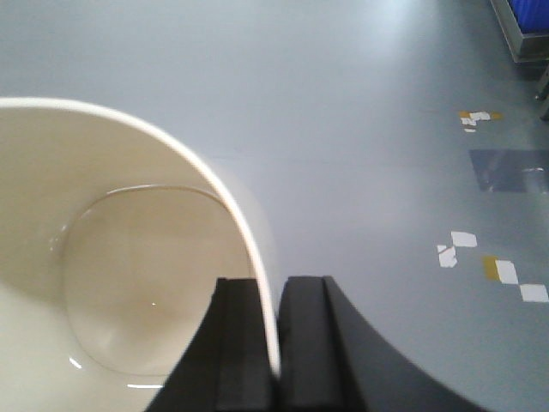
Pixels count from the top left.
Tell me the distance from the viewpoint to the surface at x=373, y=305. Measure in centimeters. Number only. 111
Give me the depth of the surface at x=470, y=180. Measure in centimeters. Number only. 135
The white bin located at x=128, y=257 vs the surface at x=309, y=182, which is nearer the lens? white bin located at x=128, y=257
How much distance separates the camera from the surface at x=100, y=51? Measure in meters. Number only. 1.74
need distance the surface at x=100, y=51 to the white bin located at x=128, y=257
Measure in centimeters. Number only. 179
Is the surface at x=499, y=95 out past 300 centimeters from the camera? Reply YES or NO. NO.
